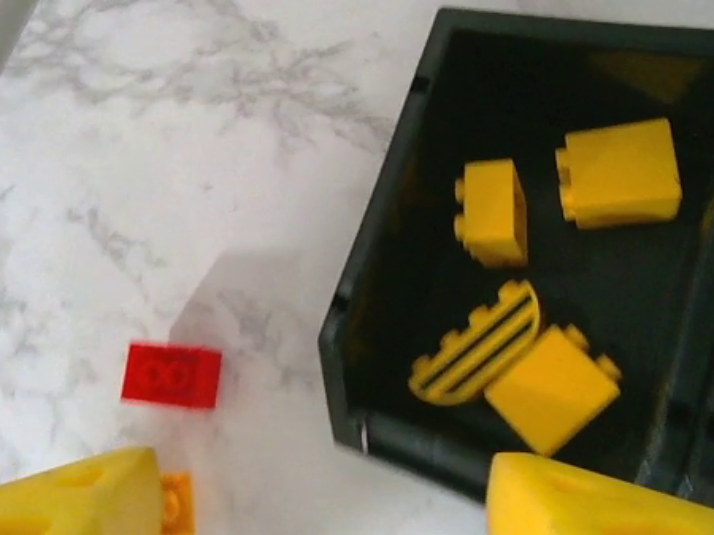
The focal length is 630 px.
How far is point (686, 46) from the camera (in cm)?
20.6
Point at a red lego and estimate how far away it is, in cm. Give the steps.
Location: (172, 375)
Edges: (126, 368), (217, 380)
Apparent size = sqrt((217 - 126)**2 + (380 - 368)**2) = 92 px
Physical size ~ 5.1 cm
Depth = focal length * physical size / apparent size = 630 * 5.1 / 92 = 34.9 cm
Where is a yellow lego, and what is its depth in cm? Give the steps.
Location: (552, 391)
Edges: (512, 427), (588, 357)
Apparent size = sqrt((588 - 512)**2 + (427 - 357)**2) = 103 px
Physical size ~ 3.9 cm
Depth = focal length * physical size / apparent size = 630 * 3.9 / 103 = 23.9 cm
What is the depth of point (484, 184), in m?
0.250
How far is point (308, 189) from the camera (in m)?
0.344
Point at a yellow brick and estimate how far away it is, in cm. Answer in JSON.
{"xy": [489, 227], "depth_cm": 24.5}
